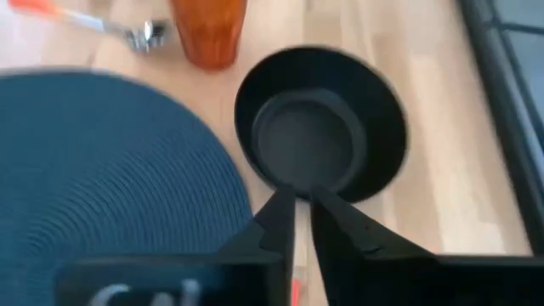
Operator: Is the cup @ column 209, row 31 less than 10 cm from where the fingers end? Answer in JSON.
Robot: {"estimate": false}
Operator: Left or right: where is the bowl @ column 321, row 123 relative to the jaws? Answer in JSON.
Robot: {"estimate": "right"}
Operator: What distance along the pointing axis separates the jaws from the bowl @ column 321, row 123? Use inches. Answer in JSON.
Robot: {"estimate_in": 8.9}
